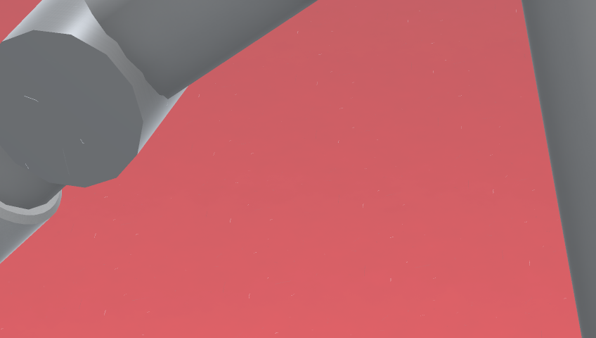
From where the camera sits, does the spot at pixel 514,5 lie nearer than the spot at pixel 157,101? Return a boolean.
false

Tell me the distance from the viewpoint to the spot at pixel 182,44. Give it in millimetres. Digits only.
735

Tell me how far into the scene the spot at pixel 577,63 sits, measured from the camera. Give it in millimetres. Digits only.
676

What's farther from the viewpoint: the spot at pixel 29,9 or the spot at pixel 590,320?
spot at pixel 29,9

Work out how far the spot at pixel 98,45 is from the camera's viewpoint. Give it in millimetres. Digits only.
737

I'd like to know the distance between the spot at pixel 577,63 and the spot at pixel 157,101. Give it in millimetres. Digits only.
186

